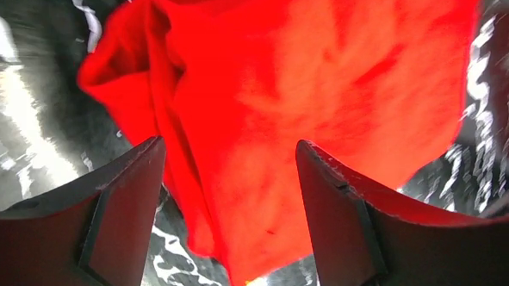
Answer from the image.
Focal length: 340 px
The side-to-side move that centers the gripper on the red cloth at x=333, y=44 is 0.062 m to the right.
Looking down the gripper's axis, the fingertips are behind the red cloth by 0.079 m.
